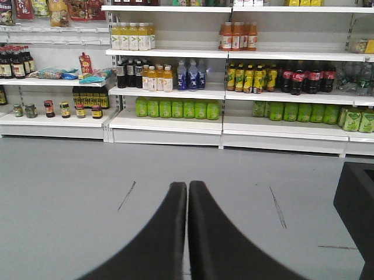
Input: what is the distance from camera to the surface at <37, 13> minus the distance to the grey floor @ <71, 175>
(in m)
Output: 0.45
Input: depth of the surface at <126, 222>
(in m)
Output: 1.47
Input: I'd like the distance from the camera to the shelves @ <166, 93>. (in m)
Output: 2.17
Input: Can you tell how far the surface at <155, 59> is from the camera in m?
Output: 2.26
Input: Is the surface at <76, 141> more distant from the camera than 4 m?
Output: No
